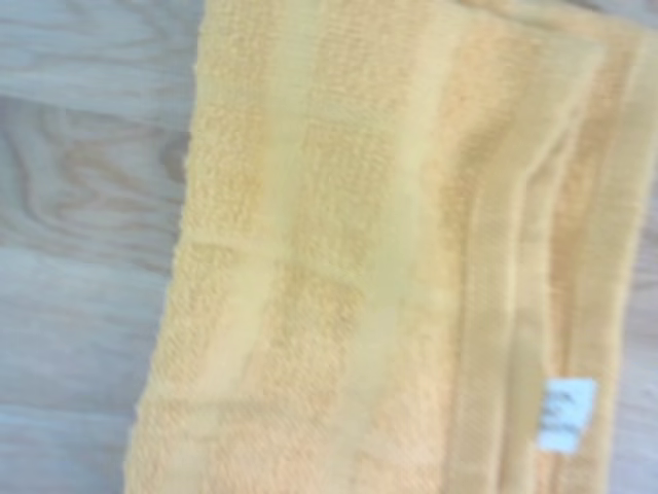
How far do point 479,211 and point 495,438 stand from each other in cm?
8.1

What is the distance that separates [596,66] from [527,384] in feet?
0.385

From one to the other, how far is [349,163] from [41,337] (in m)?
0.124

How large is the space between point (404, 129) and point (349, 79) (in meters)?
0.025

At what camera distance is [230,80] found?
207 mm

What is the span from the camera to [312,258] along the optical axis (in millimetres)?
210

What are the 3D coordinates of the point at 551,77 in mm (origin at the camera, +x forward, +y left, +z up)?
(221, -76, 62)

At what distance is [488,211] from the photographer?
22.1cm

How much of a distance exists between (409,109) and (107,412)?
0.494ft

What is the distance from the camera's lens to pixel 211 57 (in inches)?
8.15

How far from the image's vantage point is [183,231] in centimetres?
20.7

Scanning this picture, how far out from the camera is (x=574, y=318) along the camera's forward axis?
0.229 metres

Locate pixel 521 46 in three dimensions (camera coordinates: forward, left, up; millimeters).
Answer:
(222, -66, 73)

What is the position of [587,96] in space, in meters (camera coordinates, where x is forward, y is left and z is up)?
(0.225, -0.090, 0.056)

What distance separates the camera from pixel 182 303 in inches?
8.02

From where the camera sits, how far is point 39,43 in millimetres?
219

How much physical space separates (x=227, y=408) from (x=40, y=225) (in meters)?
0.092

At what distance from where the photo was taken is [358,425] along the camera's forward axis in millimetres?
214
